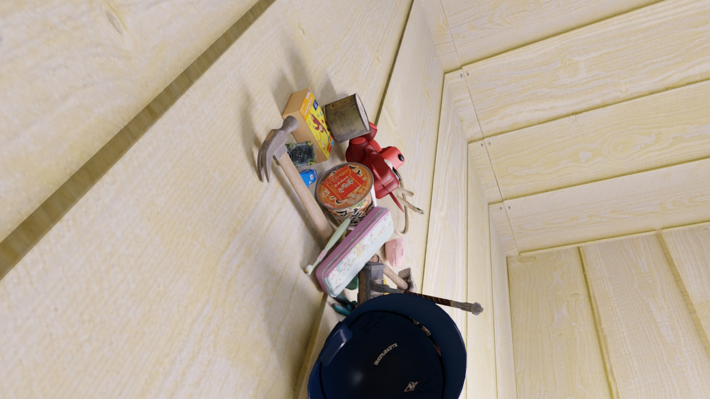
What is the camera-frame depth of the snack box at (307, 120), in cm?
104.9
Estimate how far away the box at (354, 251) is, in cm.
101.9
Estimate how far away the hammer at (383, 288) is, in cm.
94.6
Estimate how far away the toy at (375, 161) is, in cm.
117.0
